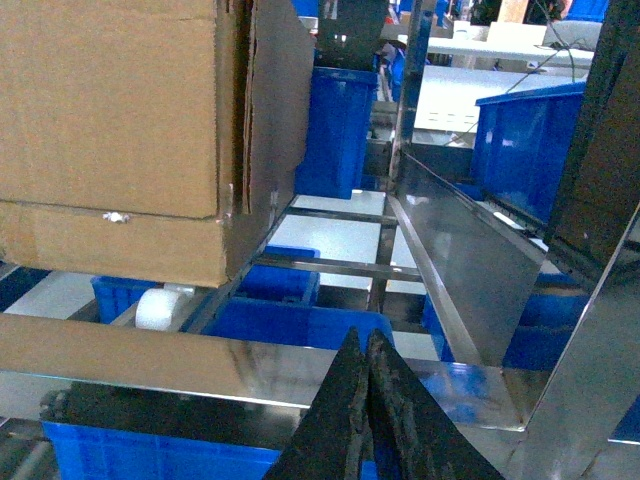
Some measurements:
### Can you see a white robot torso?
No

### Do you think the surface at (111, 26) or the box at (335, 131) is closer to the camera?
The surface at (111, 26)

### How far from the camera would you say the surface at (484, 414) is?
Approximately 0.188 m

